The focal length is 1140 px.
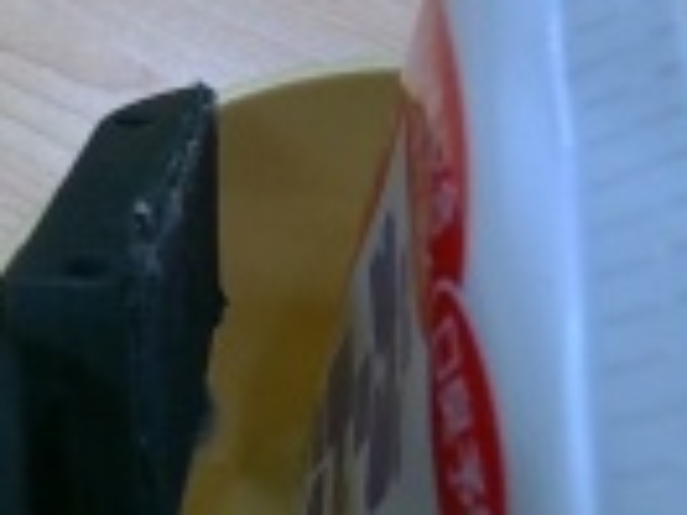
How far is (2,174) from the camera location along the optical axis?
0.741ft

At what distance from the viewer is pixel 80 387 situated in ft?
0.25

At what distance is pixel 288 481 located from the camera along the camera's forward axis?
19.2cm

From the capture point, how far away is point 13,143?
9.00 inches

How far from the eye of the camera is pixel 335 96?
0.327ft

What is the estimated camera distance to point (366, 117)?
0.11 metres

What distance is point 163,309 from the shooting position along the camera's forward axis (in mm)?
81
